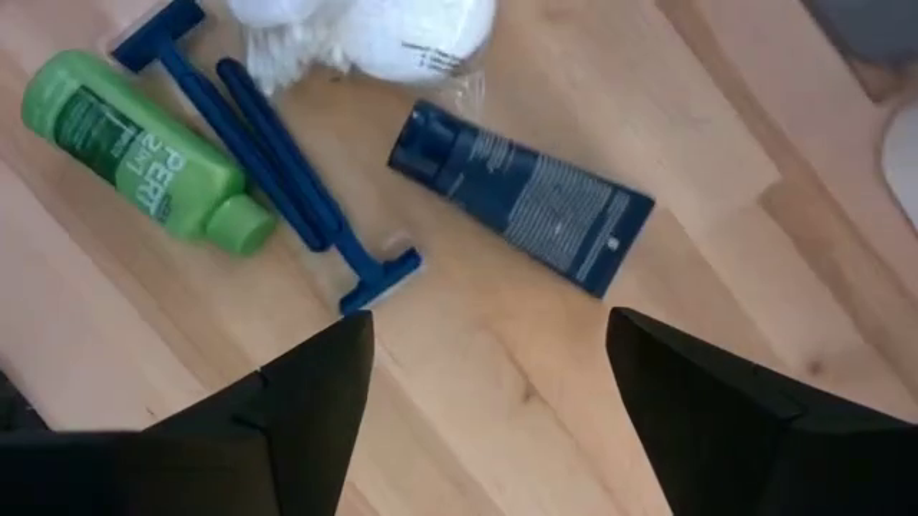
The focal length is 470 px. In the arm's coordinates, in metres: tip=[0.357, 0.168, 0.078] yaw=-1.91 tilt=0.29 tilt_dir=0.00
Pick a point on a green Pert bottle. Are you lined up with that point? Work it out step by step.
Green Pert bottle: pixel (88, 112)
Going straight down, the gripper lands at: (503, 283)
Error right in the picture ≈ -0.153 m
Error up in the picture ≈ 0.066 m
Picture right, in the arm's axes = (cos(yaw), sin(yaw)) = (cos(-1.91), sin(-1.91)) = (-0.333, -0.943)
Picture up, in the arm's axes = (-sin(yaw), cos(yaw)) = (0.943, -0.333)
Move = error right × picture right + error up × picture up = -0.153 × (-0.333, -0.943) + 0.066 × (0.943, -0.333) = (0.113, 0.122) m
Target = tip + move = (0.357, 0.168) + (0.113, 0.122) = (0.470, 0.290) m
Distance to move = √(0.113² + 0.122²) = 0.166 m
Lined up (within 0.02 m)? 0.166 ≥ 0.02, so no
